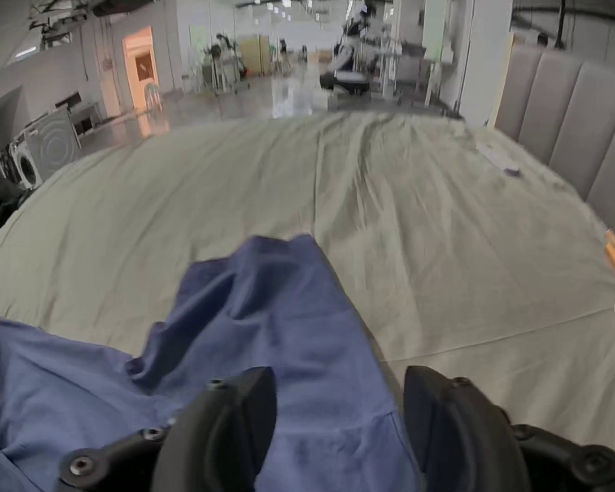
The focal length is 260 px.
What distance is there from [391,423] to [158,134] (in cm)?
102.5

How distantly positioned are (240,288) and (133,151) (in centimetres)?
75.9

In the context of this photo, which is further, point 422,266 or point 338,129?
point 338,129

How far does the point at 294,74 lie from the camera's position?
5.458 metres

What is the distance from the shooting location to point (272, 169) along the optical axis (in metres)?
0.442

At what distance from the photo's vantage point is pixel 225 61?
15.139 ft

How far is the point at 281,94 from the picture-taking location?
376.4cm

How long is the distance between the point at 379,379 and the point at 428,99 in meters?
3.790

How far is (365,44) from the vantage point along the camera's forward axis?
2940mm

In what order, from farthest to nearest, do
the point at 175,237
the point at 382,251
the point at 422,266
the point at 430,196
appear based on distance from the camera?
the point at 430,196
the point at 175,237
the point at 382,251
the point at 422,266

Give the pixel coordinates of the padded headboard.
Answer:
(610,158)

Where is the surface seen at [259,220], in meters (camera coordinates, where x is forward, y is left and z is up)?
(0.332, 0.063, 0.033)

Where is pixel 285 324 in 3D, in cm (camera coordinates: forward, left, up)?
(21.8, 2.0, -6.9)

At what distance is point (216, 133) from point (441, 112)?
3224 mm

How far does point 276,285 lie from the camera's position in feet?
0.811

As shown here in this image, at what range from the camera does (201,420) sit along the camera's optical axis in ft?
0.200

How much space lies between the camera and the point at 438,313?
0.210 metres

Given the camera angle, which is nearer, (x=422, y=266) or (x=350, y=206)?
(x=422, y=266)
